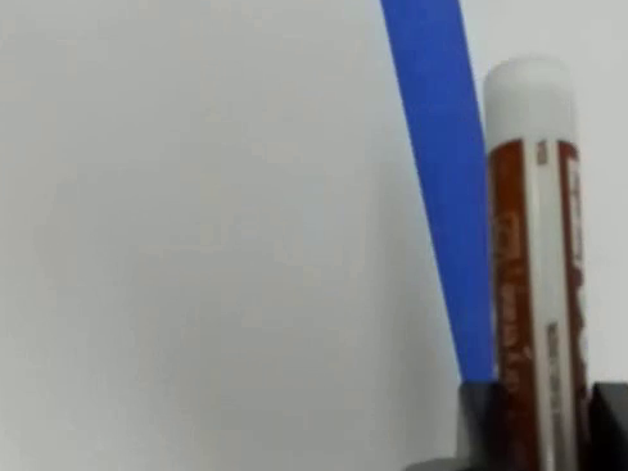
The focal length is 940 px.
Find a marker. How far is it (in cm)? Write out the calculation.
Location: (533, 159)
Edge pixels: (493, 306), (581, 302)
Size in pixels = sqrt((581 - 493)^2 + (306 - 302)^2) = 88 px
Physical size: about 1.5 cm
Depth = focal length * physical size / size in pixels = 940 * 1.5 / 88 = 16.0 cm
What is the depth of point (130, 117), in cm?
31.3
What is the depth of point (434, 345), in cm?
33.4
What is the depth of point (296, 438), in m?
0.359
